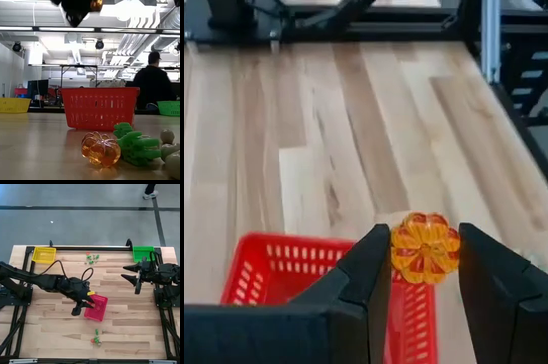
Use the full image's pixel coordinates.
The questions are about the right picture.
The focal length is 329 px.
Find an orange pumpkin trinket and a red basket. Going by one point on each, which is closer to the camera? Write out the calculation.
Orange pumpkin trinket: pixel (424, 251), depth ≈ 10.6 cm
Red basket: pixel (287, 278), depth ≈ 28.9 cm
Depths: 10.6 < 28.9
Closer to the camera: orange pumpkin trinket
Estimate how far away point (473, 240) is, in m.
0.09
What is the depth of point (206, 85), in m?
0.41
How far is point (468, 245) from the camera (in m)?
0.09
